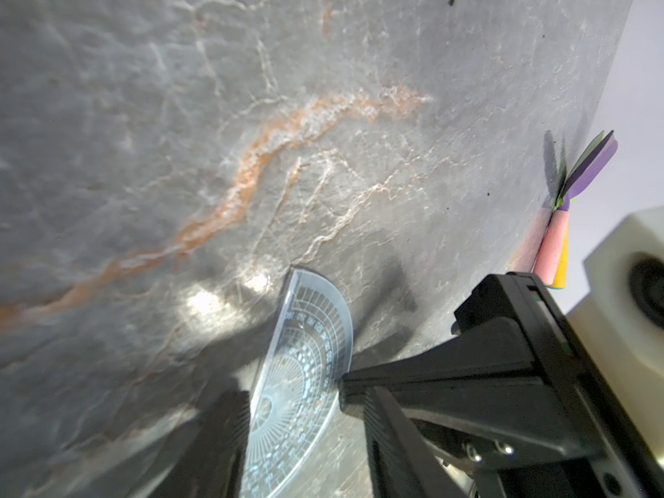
The remaining forward travel before the fingers are even with the bluish protractor at column 299, row 380 is 0.018 m.
